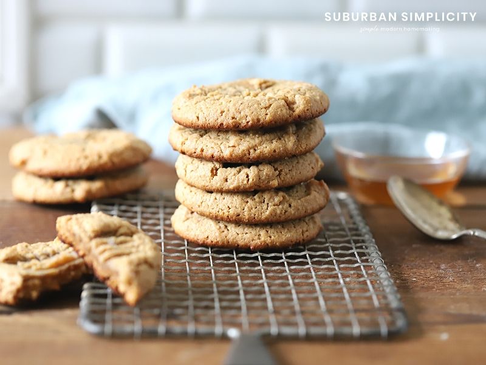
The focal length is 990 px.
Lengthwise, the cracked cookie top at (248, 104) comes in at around 7.0 centimeters.
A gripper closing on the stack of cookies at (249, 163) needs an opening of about 7.6 centimeters.
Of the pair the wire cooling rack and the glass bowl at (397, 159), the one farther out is the glass bowl.
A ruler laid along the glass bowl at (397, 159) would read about 7.3 centimeters.
